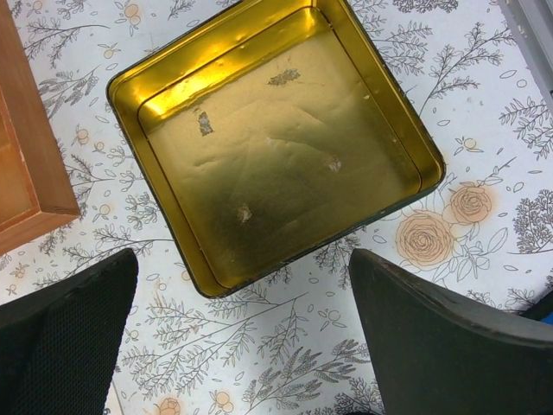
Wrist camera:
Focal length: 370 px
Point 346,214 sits 27.8 cm from the camera.
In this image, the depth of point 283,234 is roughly 28.0 cm.
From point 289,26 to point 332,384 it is 27.1 cm.
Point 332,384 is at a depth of 27.2 cm.
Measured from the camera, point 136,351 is 28.7 cm away.
